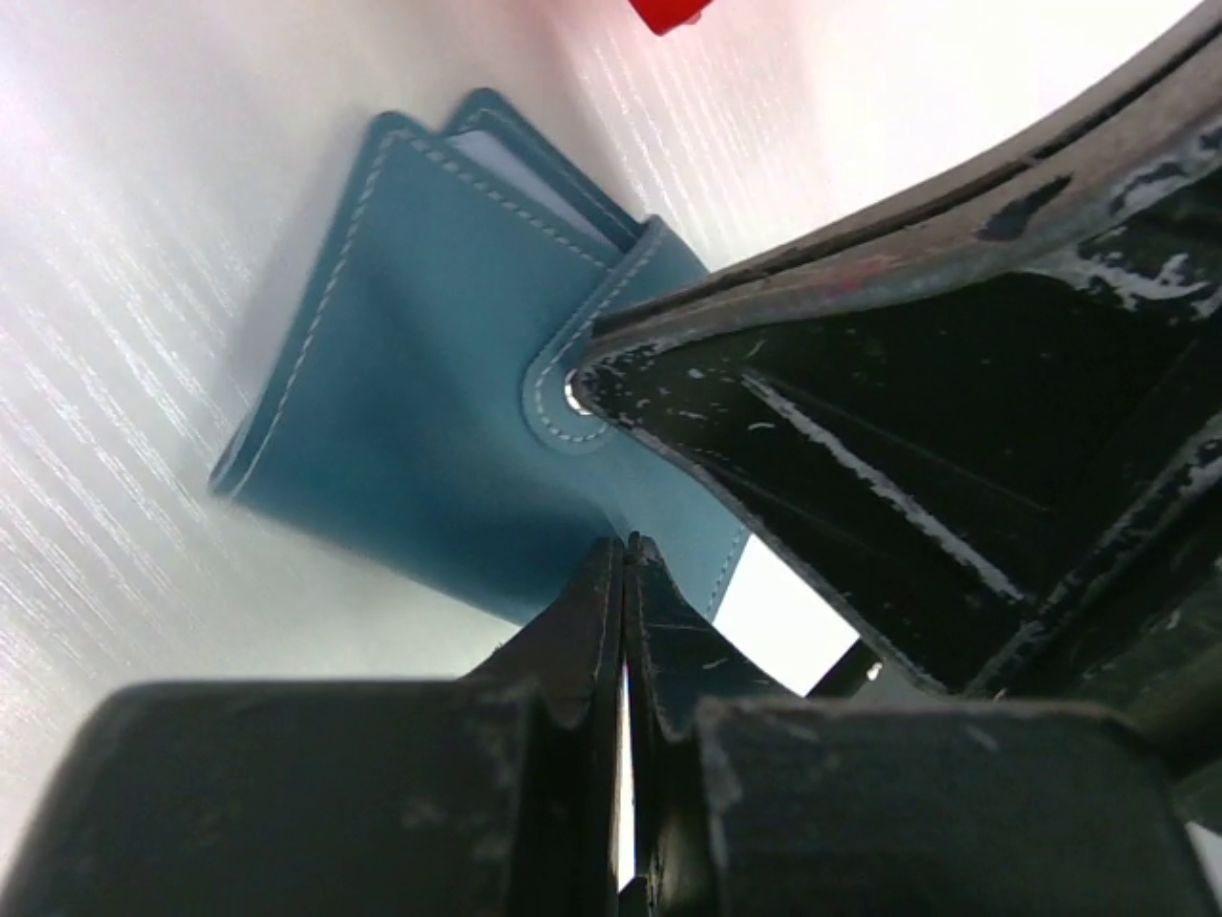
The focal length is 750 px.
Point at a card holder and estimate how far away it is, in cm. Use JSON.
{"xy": [413, 434], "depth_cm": 13.2}
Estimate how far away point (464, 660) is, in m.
0.15
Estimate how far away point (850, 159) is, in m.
0.19
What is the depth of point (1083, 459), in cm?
8.5
